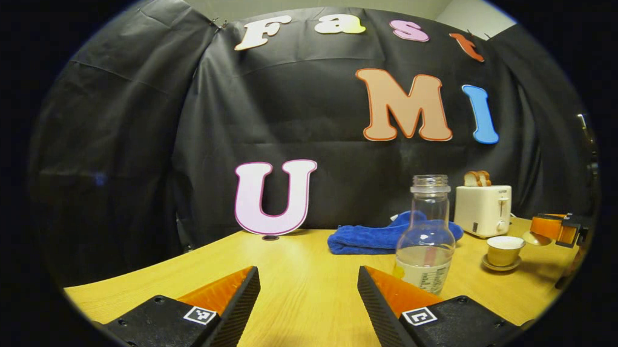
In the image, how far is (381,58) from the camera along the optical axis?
0.627 meters

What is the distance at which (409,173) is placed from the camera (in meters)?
0.579

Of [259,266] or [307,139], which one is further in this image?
[307,139]

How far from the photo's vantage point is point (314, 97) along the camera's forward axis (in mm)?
673

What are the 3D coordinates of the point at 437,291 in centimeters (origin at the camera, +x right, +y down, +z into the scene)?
(13.0, 13.2, 12.8)

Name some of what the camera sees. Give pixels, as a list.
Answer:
- teacup (503,250)
- water bottle (426,243)

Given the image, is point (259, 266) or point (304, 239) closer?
point (259, 266)

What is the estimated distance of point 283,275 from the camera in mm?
304

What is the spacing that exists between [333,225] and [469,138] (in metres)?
0.629

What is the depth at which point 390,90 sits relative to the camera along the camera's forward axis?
0.602 meters

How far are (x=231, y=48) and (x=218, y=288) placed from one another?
113.7 centimetres

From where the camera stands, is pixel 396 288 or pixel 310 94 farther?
pixel 310 94

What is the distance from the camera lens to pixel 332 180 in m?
0.637

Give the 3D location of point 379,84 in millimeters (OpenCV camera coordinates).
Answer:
(256, -377, 612)

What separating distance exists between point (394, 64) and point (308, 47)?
14.78 inches

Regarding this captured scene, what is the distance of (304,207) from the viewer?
59.3 cm

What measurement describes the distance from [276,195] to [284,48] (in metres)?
0.740

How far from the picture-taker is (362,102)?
0.632 metres
